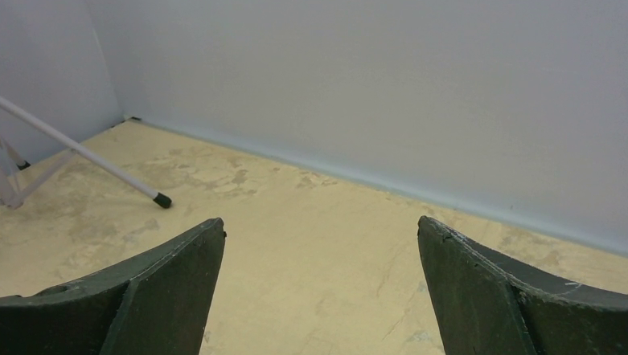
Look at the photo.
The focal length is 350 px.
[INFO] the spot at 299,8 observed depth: 56.7 cm
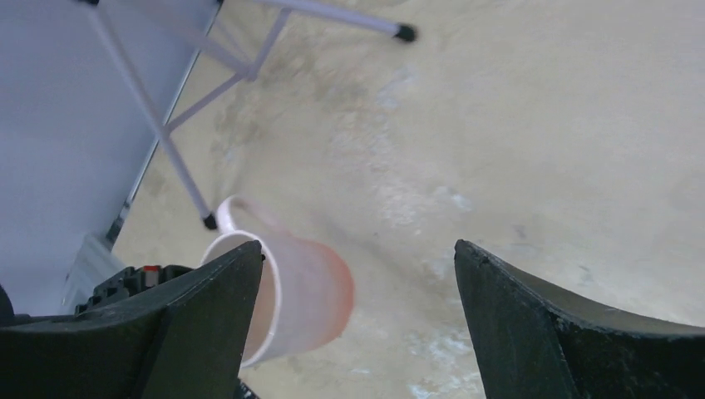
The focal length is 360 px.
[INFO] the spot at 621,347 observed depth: 5.4 cm
